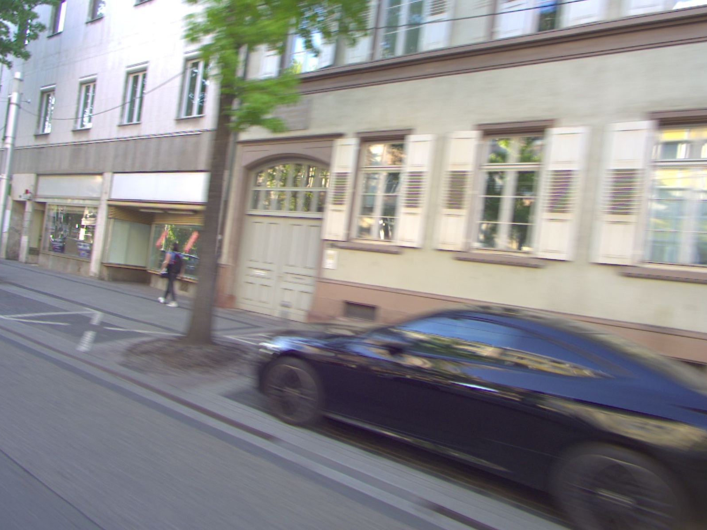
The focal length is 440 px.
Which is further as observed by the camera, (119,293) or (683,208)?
(119,293)

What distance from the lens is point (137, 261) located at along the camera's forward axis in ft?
55.4

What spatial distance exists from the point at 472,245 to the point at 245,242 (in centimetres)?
652

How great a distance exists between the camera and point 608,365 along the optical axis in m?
3.22

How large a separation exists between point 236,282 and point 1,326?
5821mm

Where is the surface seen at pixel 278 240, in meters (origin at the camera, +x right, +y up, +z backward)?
(-2.04, 0.63, -11.83)

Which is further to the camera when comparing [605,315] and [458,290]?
[458,290]

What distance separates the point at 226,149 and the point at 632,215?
264 inches

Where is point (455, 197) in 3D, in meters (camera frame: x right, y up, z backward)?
(2.06, 1.32, -8.92)

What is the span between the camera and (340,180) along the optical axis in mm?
10461

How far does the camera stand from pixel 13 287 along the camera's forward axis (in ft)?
38.9

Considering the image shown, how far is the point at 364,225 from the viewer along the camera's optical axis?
431 inches

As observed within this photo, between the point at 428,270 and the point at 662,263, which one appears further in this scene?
the point at 428,270

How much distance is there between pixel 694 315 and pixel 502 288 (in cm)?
293

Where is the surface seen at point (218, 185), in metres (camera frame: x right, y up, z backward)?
(-2.03, 1.15, -6.54)

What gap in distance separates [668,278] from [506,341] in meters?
5.05

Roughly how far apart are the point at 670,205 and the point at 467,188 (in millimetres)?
3494

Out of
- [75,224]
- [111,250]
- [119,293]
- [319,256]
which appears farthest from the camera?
[75,224]

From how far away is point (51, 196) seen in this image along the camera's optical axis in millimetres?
17903

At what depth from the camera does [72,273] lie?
16505mm

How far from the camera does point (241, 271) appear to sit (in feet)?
40.7

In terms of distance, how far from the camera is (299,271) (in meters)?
11.4

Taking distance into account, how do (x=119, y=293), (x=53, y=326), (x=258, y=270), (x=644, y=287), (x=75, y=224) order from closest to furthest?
(x=644, y=287), (x=53, y=326), (x=258, y=270), (x=119, y=293), (x=75, y=224)
